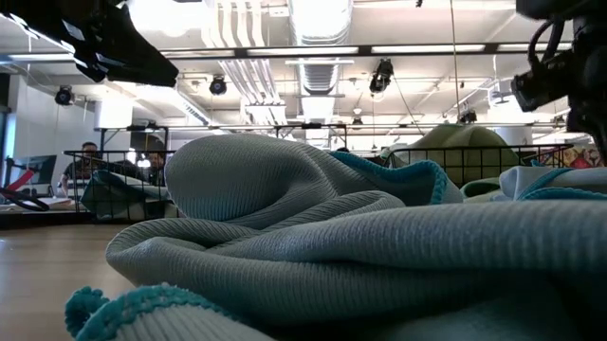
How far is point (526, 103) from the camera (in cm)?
34.5
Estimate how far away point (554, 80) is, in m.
0.314
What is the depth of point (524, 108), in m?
0.352
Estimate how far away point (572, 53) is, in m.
0.312
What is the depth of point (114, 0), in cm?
35.5
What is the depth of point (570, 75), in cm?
30.8
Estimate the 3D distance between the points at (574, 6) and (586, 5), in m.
0.011
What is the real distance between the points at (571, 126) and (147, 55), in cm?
49.0
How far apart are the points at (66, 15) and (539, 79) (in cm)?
43.3
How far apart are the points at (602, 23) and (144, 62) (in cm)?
45.9
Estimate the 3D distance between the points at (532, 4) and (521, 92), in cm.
8.5
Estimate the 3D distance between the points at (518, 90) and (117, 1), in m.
0.465
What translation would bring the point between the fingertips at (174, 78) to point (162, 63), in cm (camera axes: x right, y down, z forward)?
-0.1, -0.7, -3.0
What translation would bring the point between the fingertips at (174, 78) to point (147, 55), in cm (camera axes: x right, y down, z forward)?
-1.2, -1.2, -4.1
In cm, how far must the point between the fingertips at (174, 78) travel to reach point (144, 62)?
4.4
